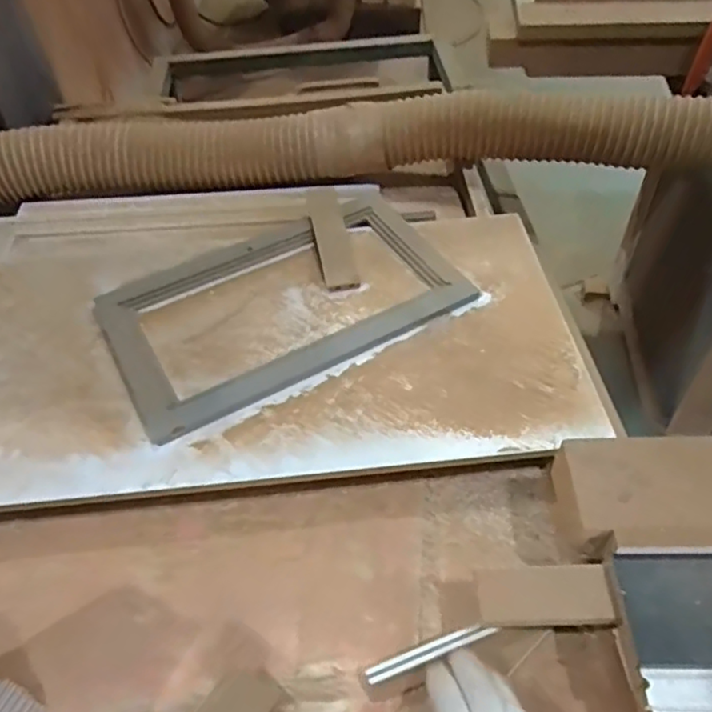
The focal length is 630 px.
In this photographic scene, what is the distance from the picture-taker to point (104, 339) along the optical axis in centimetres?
78.0

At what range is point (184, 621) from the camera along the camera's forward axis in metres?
0.61

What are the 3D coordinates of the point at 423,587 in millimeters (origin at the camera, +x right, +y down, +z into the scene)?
(67, 228, 624)

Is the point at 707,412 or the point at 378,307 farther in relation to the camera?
the point at 707,412

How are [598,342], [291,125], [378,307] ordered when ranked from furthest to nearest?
1. [598,342]
2. [291,125]
3. [378,307]

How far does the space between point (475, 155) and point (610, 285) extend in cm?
109.9

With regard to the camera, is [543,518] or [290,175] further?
[290,175]

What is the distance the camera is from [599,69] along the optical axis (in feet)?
3.81

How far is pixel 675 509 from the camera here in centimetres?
51.2

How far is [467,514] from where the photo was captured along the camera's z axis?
676 millimetres

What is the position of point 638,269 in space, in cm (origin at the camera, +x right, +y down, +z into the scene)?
(74.9, -23.0, 168.1)

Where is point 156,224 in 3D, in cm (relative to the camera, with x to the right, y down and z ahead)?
(-30.6, -20.2, 97.2)

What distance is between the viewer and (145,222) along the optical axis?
978 mm

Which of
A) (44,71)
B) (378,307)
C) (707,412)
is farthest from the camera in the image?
(44,71)

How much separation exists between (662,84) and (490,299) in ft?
2.74

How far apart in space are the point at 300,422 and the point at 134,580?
232 mm

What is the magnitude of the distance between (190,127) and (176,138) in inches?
1.14

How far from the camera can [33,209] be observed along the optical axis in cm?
102.4

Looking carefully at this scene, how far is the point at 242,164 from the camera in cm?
106.3

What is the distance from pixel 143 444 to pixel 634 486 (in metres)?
0.48

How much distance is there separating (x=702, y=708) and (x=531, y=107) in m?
0.79

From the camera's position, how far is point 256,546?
663mm

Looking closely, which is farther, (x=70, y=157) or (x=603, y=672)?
(x=70, y=157)
